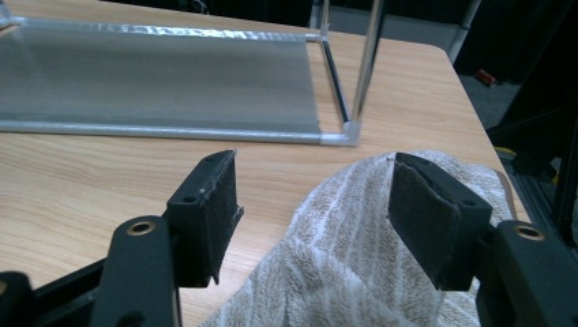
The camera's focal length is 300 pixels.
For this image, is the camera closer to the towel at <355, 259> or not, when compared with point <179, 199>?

no

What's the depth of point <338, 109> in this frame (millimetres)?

Somewhere near 322 millimetres.

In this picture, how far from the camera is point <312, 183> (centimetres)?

Its depth is about 23.8 centimetres.

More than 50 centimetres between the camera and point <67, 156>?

no

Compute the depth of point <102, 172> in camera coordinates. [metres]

Roughly 0.234 metres from the viewpoint.

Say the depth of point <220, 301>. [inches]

6.5 inches or so.

